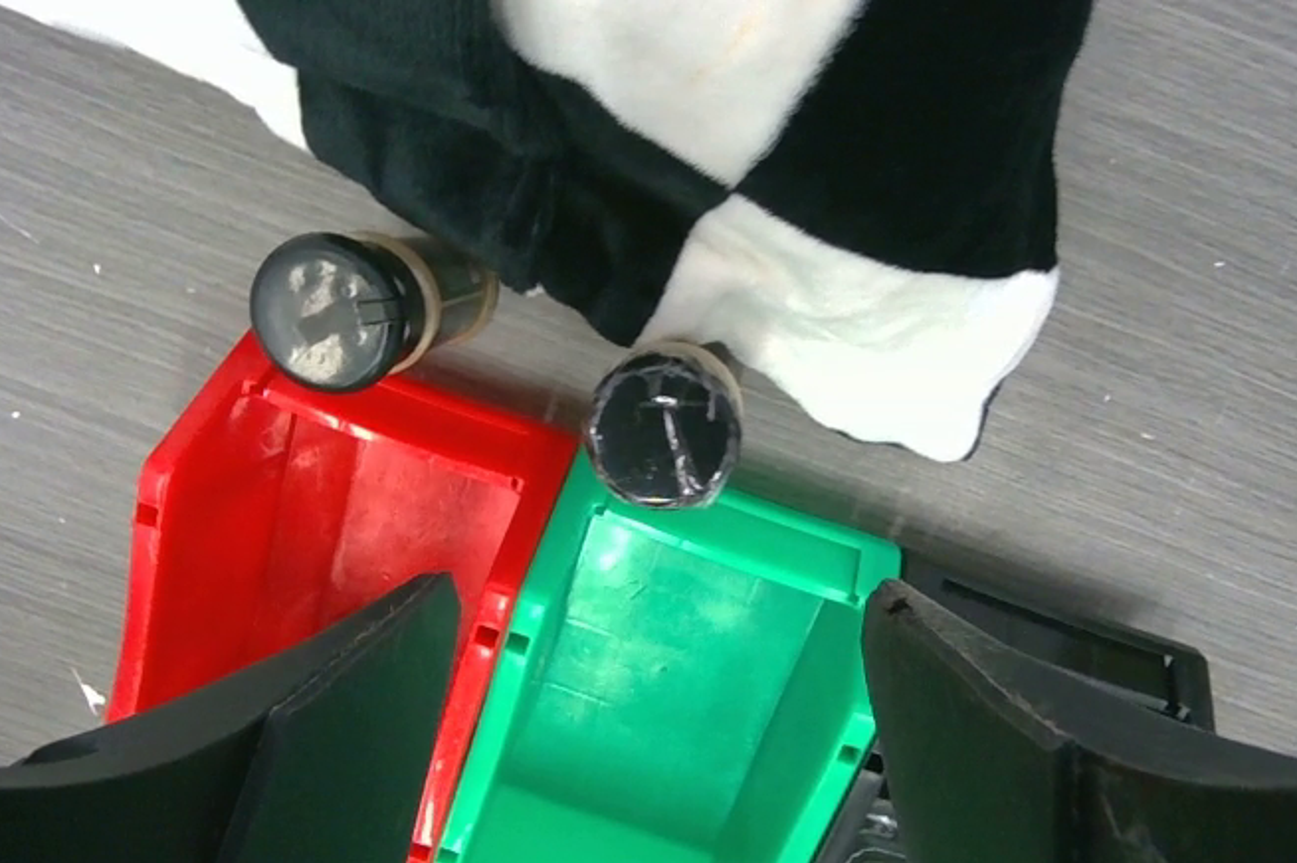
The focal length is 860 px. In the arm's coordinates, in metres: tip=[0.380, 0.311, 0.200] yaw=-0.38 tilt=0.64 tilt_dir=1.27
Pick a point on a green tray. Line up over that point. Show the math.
Green tray: pixel (676, 727)
Going straight down, the gripper lands at: (672, 486)
Gap right in the picture ≈ -0.004 m
Gap up in the picture ≈ -0.132 m
Picture right, in the arm's axes = (cos(yaw), sin(yaw)) = (cos(-0.38), sin(-0.38)) = (0.929, -0.371)
Picture up, in the arm's axes = (-sin(yaw), cos(yaw)) = (0.371, 0.929)
Move = gap right × picture right + gap up × picture up = -0.004 × (0.929, -0.371) + (-0.132) × (0.371, 0.929) = (-0.053, -0.121) m
Target = tip + move = (0.380, 0.311) + (-0.053, -0.121) = (0.327, 0.190) m
Distance to move = √((-0.053)² + (-0.121)²) = 0.132 m
Lined up before moving (within 0.02 m)? 0.132 ≥ 0.02, so no
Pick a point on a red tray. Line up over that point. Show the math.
Red tray: pixel (319, 495)
Going straight down, the gripper lands at: (672, 486)
Gap right in the picture ≈ -0.146 m
Gap up in the picture ≈ -0.031 m
Picture right, in the arm's axes = (cos(yaw), sin(yaw)) = (cos(-0.38), sin(-0.38)) = (0.929, -0.371)
Picture up, in the arm's axes = (-sin(yaw), cos(yaw)) = (0.371, 0.929)
Move = gap right × picture right + gap up × picture up = -0.146 × (0.929, -0.371) + (-0.031) × (0.371, 0.929) = (-0.147, 0.025) m
Target = tip + move = (0.380, 0.311) + (-0.147, 0.025) = (0.233, 0.336) m
Distance to move = √((-0.147)² + 0.025²) = 0.149 m
Lined up before moving (within 0.02 m)? 0.149 ≥ 0.02, so no
